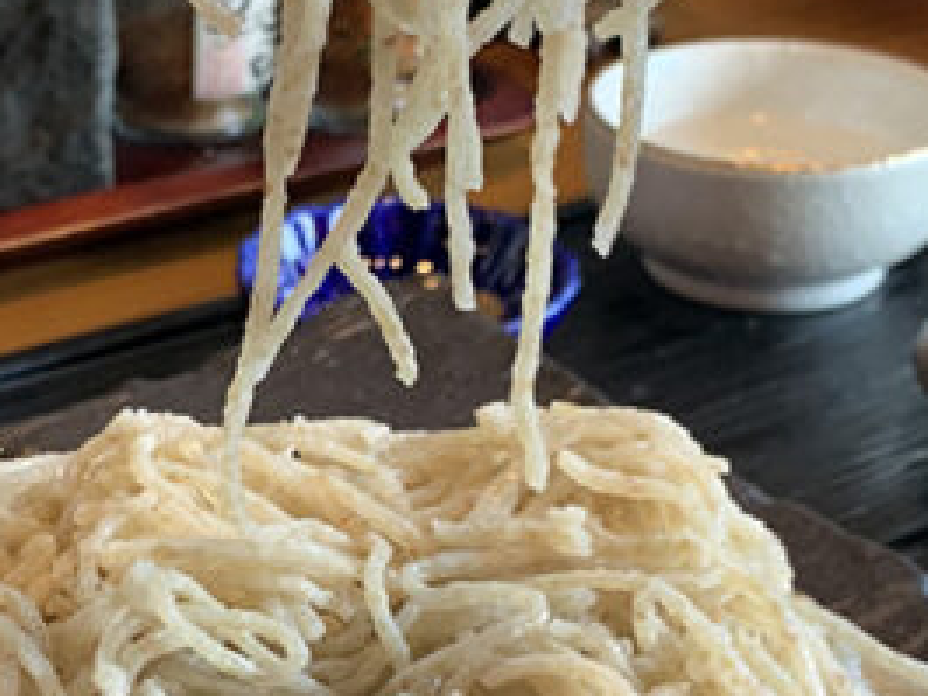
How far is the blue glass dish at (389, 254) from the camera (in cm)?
49.7
